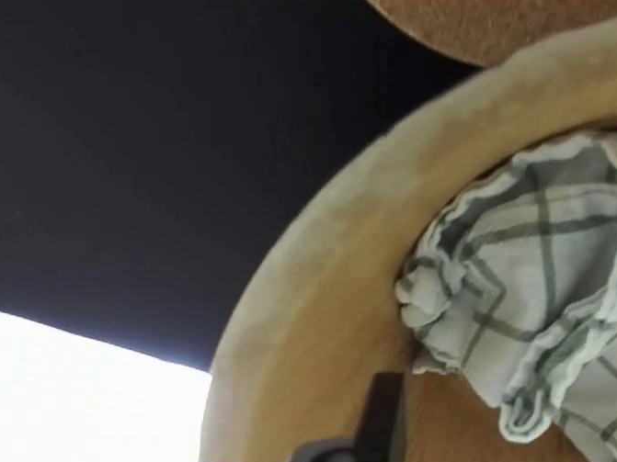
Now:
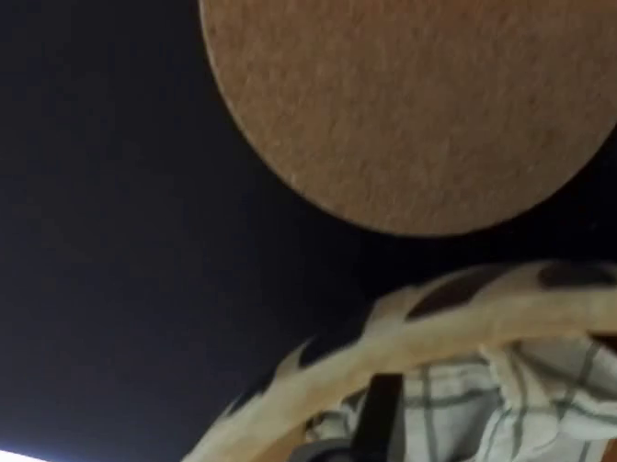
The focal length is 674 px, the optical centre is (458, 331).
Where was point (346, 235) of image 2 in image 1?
[434, 71]
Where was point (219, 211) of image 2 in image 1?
[294, 43]
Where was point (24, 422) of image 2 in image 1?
[87, 299]
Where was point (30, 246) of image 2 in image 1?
[90, 88]
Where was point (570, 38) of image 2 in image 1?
out of view
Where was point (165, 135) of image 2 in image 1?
out of view
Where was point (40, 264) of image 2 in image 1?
[101, 110]
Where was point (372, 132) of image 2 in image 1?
out of view
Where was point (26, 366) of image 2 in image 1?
[88, 234]
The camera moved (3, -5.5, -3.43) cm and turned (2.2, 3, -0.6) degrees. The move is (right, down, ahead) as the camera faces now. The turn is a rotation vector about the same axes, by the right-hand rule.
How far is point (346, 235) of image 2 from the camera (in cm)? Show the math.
Same point in image 1: (434, 71)
Lens distortion: small
Without the rotation = (434, 71) rotated by (-2.2, -3, 0.6) degrees = (402, 99)
Shift in y = 99 - 235 = -136 px
Pixels from centre = 99 - 331 = -232 px
Depth = (focal length · move down - pixels from centre · move ahead) / shift = (674 · (-5.5) - (-232) · (-3.43)) / (-136) = (-3707 - 795.76) / (-136) = -4502.76 / (-136) = 33.1 cm
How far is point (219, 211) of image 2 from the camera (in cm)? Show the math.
Same point in image 1: (294, 43)
Lens distortion: small
Without the rotation = (294, 43) rotated by (-2.2, -3, 0.6) degrees = (262, 67)
Shift in y = 67 - 211 = -144 px
Pixels from centre = 67 - 331 = -264 px
Depth = (focal length · move down - pixels from centre · move ahead) / shift = (674 · (-5.5) - (-264) · (-3.43)) / (-144) = (-3707 - 905.52) / (-144) = -4612.52 / (-144) = 32.0 cm
